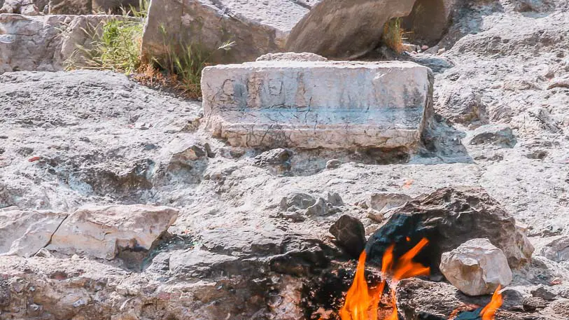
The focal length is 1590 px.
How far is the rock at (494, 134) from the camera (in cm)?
806.2
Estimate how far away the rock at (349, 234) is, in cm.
609.8
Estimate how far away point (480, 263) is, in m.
5.508
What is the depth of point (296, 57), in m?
8.687
